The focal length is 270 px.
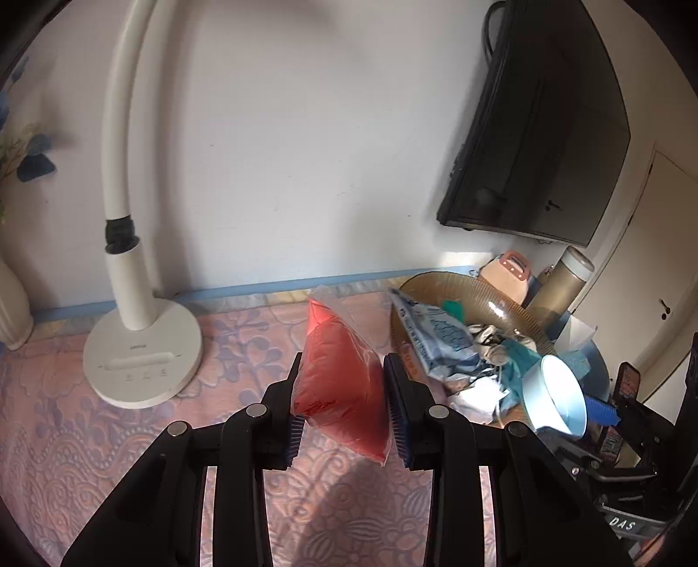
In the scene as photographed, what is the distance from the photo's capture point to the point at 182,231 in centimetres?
27.7

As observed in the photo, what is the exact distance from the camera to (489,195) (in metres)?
0.306

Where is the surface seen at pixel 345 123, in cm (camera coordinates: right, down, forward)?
(0.0, -19.9, 27.4)

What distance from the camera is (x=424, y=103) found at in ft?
0.938

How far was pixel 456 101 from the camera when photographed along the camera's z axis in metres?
0.296

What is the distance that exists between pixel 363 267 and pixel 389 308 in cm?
9.5

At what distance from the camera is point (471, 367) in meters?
0.240

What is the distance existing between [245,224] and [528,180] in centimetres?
41.6

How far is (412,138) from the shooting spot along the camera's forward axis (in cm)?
32.0

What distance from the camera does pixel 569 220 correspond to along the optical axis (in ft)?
1.591

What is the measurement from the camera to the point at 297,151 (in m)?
0.277

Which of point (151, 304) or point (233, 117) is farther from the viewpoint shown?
point (151, 304)

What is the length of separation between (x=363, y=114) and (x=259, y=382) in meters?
0.327

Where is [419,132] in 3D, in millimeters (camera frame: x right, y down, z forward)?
(102, -221, 317)

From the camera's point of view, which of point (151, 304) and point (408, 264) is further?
point (408, 264)

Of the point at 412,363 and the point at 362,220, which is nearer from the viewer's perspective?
the point at 412,363

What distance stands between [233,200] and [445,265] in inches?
17.55
